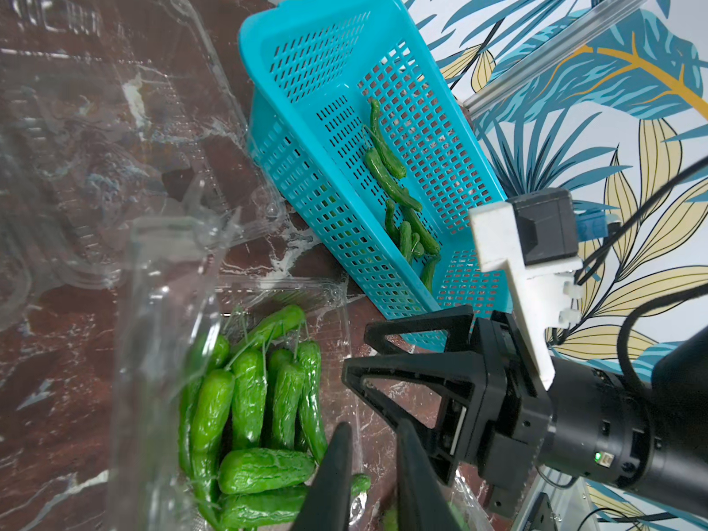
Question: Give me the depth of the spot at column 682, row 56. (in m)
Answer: Approximately 0.467 meters.

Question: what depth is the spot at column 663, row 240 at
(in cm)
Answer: Approximately 50.6 centimeters.

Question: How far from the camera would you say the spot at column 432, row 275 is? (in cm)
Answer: Approximately 41.7 centimeters.

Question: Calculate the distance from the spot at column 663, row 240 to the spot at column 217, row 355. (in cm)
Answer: Approximately 72.9 centimeters.

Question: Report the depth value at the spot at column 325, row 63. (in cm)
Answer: Approximately 32.4 centimeters.

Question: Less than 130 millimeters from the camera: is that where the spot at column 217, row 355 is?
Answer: No.

